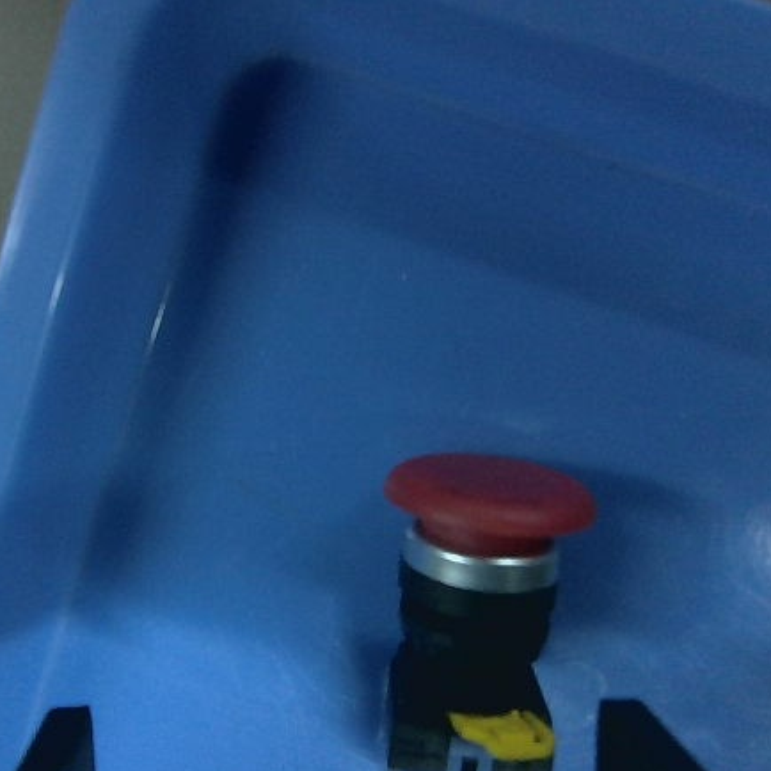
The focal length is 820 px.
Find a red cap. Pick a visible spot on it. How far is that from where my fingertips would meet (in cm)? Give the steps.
Where the fingertips would meet: at (338, 721), depth ≈ 16.0 cm
Red cap: at (476, 503), depth ≈ 14.3 cm
Ahead = object depth - fingertip depth = 14.3 - 16.0 = -1.7 cm
Right of the fingertips ≈ 2.3 cm
Down from the fingertips ≈ -4.4 cm
Distance = sqrt(ahead^2 + right^2 + down^2) = sqrt((-1.7)^2 + 2.3^2 + (-4.4)^2) = 5.2 cm
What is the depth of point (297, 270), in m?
0.172
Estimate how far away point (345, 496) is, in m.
0.179
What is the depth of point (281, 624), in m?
0.186
